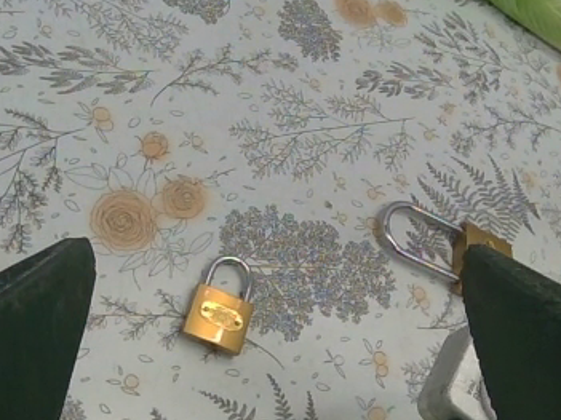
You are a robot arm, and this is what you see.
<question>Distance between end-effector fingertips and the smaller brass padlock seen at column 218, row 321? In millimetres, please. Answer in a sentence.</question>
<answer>From the fingertips, the distance to the smaller brass padlock seen at column 218, row 321 comes to 224 millimetres.</answer>
